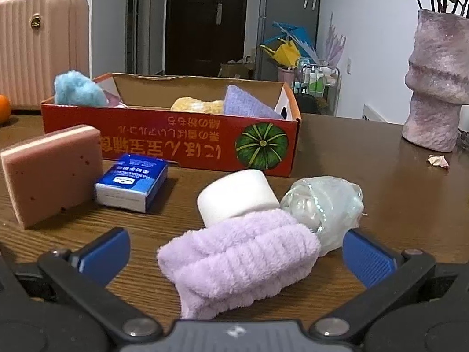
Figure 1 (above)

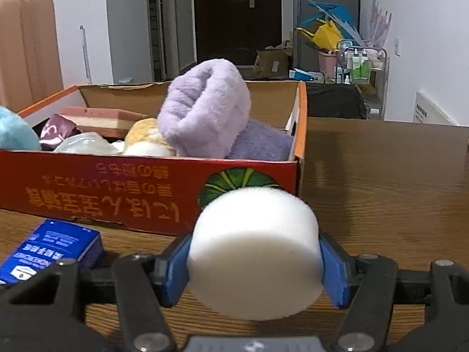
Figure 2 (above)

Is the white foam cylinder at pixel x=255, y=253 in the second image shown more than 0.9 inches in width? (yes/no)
yes
